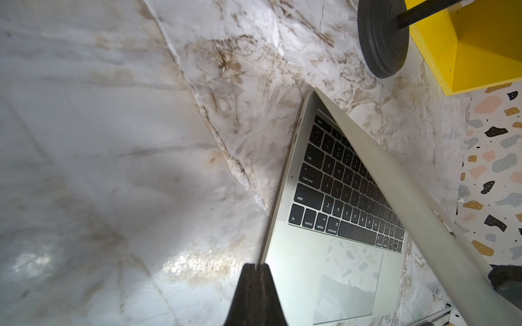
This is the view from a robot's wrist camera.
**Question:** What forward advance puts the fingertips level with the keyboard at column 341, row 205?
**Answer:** 10.6 cm

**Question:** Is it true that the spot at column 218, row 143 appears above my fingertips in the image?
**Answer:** yes

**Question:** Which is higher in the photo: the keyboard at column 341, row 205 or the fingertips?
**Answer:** the keyboard at column 341, row 205

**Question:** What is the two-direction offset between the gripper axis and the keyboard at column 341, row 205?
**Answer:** right 9.5 cm, down 4.0 cm

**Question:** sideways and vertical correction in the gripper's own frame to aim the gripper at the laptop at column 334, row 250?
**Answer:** right 8.6 cm, down 8.1 cm

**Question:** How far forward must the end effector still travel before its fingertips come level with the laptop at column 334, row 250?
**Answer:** 8.3 cm

